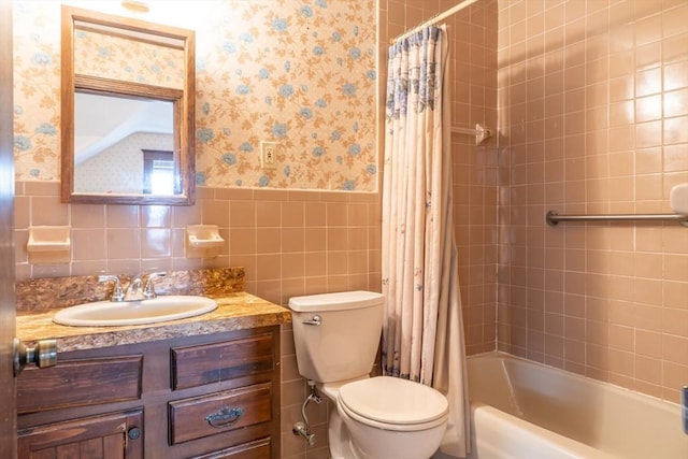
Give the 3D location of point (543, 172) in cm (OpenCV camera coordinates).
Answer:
(106, -30, 226)

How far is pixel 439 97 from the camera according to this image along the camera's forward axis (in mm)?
1766

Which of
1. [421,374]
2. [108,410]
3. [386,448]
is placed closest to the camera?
[108,410]

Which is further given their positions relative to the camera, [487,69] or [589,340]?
[487,69]

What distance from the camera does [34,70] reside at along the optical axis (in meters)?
1.40

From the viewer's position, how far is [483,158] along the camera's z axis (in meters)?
2.45

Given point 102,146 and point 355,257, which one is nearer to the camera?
point 102,146

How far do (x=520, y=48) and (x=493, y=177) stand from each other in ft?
2.39

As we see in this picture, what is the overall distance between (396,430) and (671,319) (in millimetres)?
1291

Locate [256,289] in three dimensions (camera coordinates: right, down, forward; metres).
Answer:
(-0.37, 0.26, 1.80)

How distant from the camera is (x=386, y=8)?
210 centimetres

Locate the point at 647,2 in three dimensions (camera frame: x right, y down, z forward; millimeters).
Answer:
(1308, -977, 1827)

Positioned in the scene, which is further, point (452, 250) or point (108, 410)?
point (452, 250)

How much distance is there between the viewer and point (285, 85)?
1857 mm

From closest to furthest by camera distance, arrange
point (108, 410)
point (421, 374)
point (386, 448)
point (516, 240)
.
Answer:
point (108, 410)
point (386, 448)
point (421, 374)
point (516, 240)

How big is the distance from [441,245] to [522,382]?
1.08 m

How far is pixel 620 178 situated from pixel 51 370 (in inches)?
88.6

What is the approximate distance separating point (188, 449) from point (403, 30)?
2.03 meters

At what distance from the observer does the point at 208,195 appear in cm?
169

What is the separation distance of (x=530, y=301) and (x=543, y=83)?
1.17 meters

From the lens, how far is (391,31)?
6.93 ft

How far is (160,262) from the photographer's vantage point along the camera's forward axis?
5.25 feet

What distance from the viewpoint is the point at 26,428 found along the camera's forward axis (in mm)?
1041
